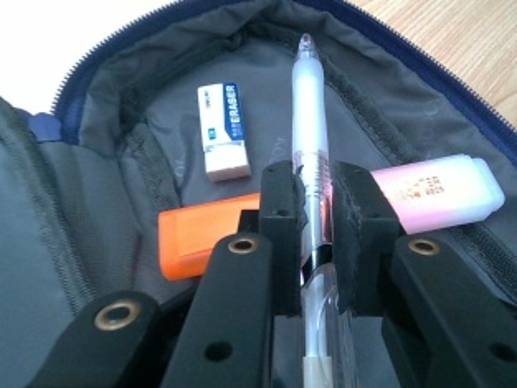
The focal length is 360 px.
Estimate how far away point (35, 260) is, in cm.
10.9
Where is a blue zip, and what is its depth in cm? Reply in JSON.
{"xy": [70, 108], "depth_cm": 14.0}
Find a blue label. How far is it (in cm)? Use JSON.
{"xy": [233, 106], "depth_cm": 15.4}
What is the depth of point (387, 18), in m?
0.203
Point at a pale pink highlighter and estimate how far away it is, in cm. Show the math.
Position in the image: (443, 194)
Edge pixels: (433, 160), (446, 227)
Size in pixels = √((446 - 433)² + (227 - 160)²) = 68 px
True size ≈ 2.4 cm
Depth = focal length · true size / size in pixels = 360 · 2.4 / 68 = 12.7 cm
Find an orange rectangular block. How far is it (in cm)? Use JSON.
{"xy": [197, 236], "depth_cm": 11.8}
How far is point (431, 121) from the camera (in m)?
0.150
